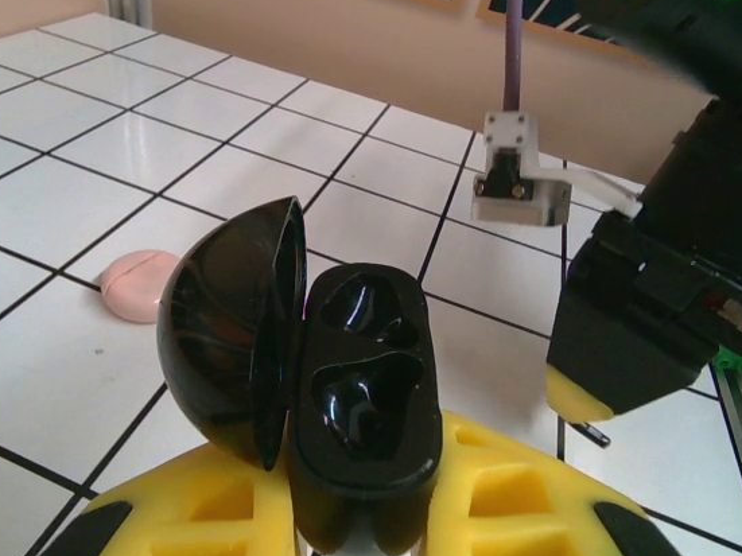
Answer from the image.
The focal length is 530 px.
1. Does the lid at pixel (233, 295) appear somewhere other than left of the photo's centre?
no
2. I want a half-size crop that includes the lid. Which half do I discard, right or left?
right
